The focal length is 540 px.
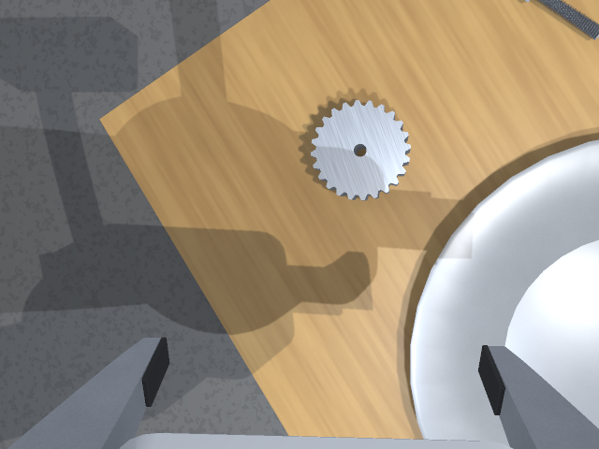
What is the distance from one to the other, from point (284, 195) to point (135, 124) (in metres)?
0.103

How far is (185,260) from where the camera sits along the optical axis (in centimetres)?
33.3

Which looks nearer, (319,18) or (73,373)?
(319,18)

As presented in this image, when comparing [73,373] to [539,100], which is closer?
[539,100]

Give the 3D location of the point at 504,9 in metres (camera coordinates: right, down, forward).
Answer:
(0.115, -0.120, 0.295)

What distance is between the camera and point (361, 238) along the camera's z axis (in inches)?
12.33

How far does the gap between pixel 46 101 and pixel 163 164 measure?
3.45 inches

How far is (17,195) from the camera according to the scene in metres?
0.353

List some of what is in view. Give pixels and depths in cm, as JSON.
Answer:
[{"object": "plate", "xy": [586, 295], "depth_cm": 28.8}, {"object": "bolt", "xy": [575, 17], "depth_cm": 28.1}, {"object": "gear", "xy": [353, 138], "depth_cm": 28.8}]

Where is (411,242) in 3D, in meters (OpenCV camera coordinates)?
(0.065, 0.011, 0.308)

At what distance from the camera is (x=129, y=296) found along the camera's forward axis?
13.44 inches

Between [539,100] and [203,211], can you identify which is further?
[203,211]

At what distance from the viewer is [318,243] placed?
12.51 inches

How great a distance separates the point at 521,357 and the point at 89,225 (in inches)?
10.68

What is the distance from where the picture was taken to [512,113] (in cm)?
29.6

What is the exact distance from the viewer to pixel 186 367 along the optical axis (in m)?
0.336

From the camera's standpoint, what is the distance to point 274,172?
0.321m

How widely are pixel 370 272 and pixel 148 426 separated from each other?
0.170 meters
